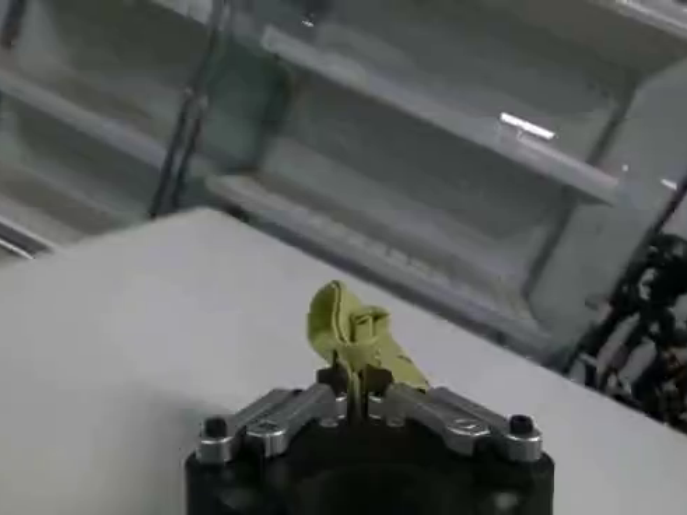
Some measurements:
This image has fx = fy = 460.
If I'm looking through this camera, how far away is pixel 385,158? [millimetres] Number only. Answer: 1413
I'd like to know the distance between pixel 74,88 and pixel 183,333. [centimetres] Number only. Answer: 145.3
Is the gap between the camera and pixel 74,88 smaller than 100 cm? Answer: no
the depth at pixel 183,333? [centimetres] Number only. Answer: 35.8
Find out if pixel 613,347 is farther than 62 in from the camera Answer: no
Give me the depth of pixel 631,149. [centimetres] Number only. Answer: 114.2
